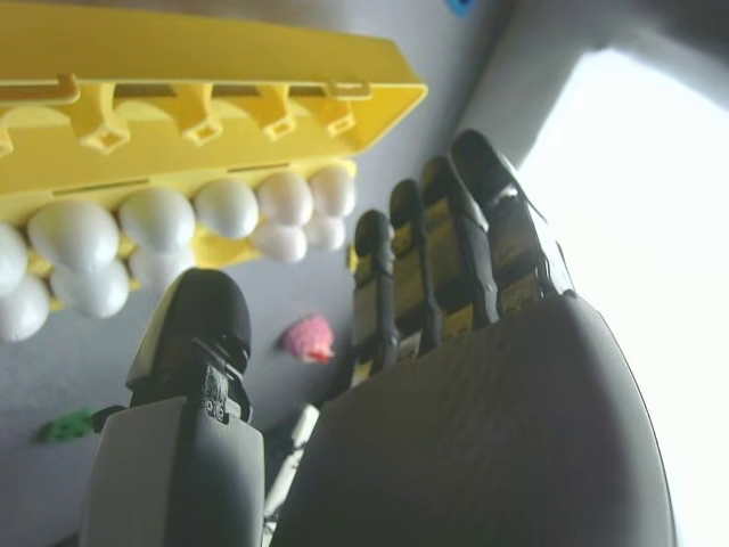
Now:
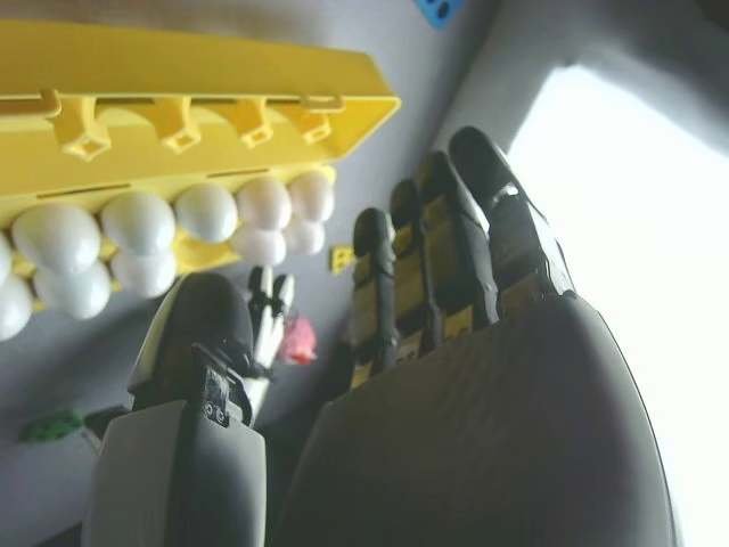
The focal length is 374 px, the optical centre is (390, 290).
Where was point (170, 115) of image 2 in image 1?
[191, 106]
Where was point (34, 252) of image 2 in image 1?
[51, 250]
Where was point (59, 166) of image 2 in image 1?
[76, 161]
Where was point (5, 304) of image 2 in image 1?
[21, 304]
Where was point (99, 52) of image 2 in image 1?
[118, 36]
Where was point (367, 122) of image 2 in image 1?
[390, 113]
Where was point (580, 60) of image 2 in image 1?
[613, 44]
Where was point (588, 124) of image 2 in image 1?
[621, 113]
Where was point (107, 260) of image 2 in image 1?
[126, 258]
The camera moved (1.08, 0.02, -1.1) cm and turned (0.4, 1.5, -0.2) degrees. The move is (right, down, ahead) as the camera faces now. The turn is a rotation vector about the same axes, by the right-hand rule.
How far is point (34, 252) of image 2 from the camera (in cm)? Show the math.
Same point in image 1: (51, 250)
Lens distortion: small
Without the rotation = (51, 250) rotated by (-0.4, -1.5, 0.2) degrees = (33, 250)
Shift in y = 250 - 252 = -2 px, too small to triangulate
Estimated depth ≈ 19.7 cm
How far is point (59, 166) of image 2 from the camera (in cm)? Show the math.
Same point in image 1: (76, 161)
Lens distortion: small
Without the rotation = (76, 161) rotated by (-0.4, -1.5, 0.2) degrees = (60, 160)
Shift in y = 160 - 166 = -6 px, too small to triangulate
Estimated depth ≈ 19.6 cm
